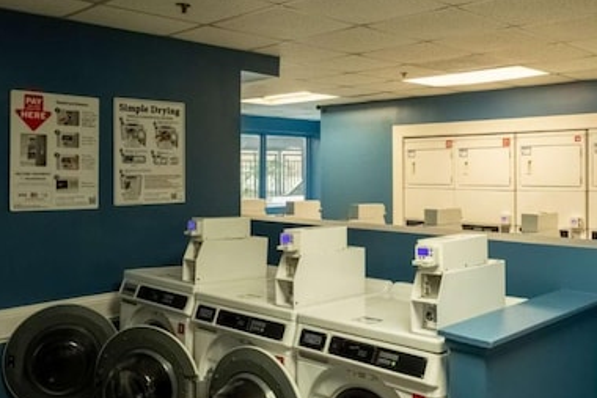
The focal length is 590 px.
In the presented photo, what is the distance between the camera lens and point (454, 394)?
1.86m

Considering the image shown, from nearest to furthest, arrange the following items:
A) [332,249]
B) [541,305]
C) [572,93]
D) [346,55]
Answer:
[541,305] < [332,249] < [346,55] < [572,93]

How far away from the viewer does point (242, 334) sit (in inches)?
100

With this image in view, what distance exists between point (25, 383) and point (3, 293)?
0.47m

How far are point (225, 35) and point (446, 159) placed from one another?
3.27m

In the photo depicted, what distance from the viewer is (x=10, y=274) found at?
3.17 m

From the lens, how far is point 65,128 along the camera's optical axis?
10.8 ft

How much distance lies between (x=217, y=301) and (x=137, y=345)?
0.49 meters

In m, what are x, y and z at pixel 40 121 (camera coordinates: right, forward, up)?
(-1.34, 3.21, 0.41)

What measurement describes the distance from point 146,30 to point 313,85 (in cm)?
239

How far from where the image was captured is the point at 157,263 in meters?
3.73

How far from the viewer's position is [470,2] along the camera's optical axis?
2.83 m

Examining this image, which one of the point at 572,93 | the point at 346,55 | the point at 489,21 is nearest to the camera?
the point at 489,21

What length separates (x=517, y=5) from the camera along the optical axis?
2.87m

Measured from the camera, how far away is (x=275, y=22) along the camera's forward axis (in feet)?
10.8

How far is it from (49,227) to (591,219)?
4.31 meters

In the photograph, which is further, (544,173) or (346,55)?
(544,173)

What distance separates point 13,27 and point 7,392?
185 cm

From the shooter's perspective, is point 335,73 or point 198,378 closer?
point 198,378

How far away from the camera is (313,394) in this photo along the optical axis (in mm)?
2286

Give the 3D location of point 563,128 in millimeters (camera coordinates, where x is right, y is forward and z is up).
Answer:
(2431, 5257, 647)

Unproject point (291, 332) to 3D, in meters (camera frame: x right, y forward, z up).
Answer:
(-0.02, 2.37, -0.52)
